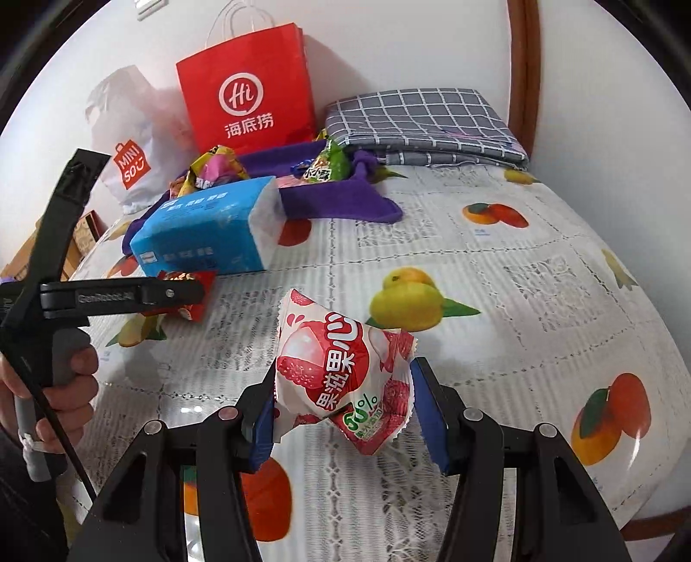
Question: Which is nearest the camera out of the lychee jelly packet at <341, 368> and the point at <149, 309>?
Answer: lychee jelly packet at <341, 368>

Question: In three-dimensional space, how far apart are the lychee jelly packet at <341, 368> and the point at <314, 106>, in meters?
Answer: 0.537

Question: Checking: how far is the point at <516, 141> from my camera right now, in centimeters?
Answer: 35.7

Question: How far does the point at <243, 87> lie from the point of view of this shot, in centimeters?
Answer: 32.5

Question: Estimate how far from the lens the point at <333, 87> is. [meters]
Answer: 0.428

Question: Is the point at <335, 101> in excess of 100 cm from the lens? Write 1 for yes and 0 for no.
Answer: 0

